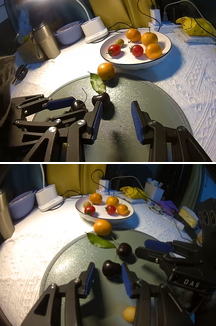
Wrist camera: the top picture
Query: i wonder if the orange seen at (105,71) is wider than 0.02 m
Result: Yes
Query: Please report the distance between the lens and the orange seen at (105,71). Use metres.
Result: ~0.182 m
Query: closer one? the white plate seen at (167,51) / the pale bowl seen at (69,33)
Result: The white plate
